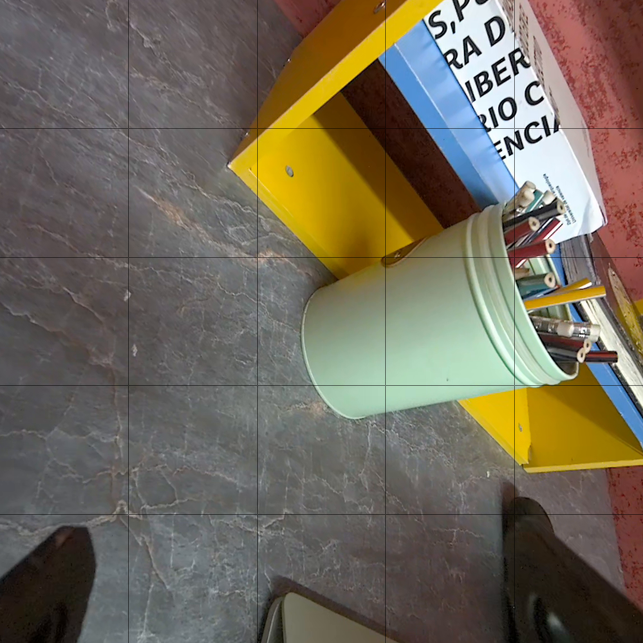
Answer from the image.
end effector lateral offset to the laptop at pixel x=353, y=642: 3.4 centimetres right.
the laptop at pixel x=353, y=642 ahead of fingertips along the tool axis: 8.7 centimetres.
